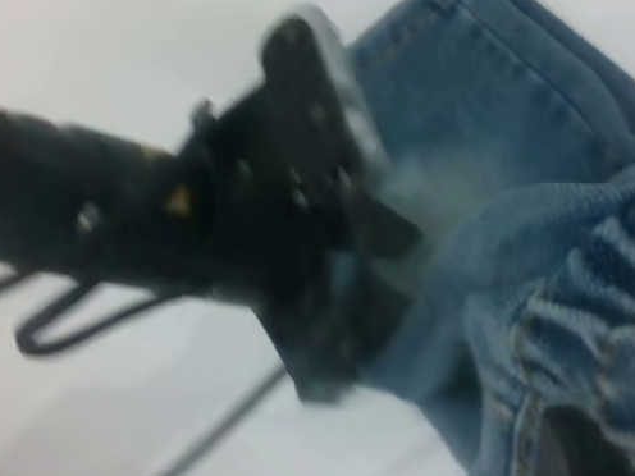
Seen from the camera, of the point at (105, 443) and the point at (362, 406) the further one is the point at (105, 443).
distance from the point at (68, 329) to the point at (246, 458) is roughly seven inches
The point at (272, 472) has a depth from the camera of seventeen inches.
